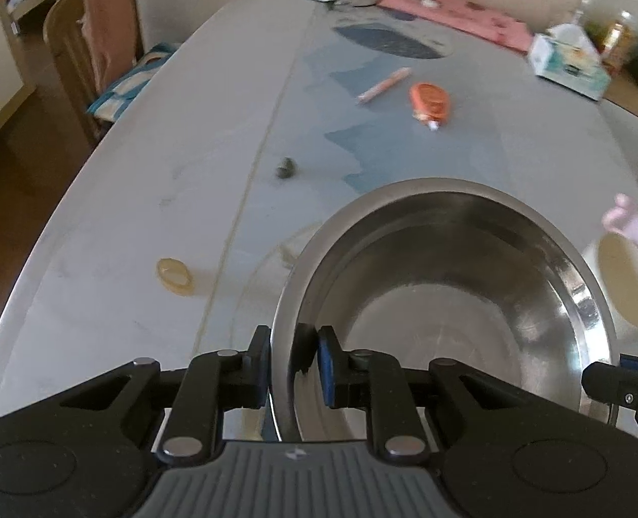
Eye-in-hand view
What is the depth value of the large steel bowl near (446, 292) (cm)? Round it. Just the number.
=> 20
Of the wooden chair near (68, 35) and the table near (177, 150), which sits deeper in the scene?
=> wooden chair
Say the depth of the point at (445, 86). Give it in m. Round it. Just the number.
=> 0.50
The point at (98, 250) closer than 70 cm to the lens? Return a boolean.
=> true
